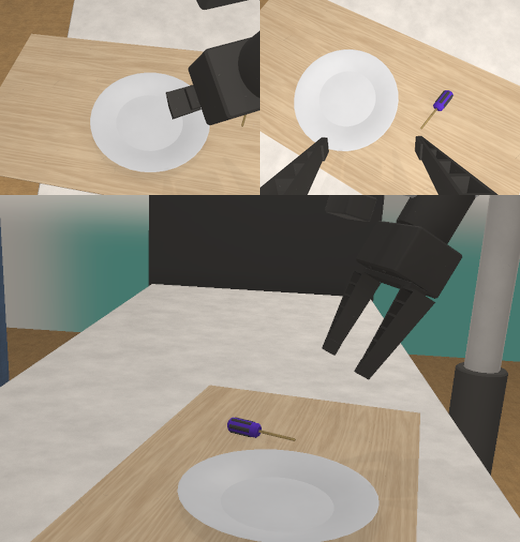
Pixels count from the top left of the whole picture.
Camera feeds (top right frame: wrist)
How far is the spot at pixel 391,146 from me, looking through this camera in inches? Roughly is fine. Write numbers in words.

eleven inches

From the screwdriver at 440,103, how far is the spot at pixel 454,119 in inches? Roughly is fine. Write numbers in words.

two inches

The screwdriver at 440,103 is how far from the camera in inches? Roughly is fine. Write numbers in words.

eleven inches

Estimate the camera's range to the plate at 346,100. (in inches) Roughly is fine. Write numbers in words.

eleven inches

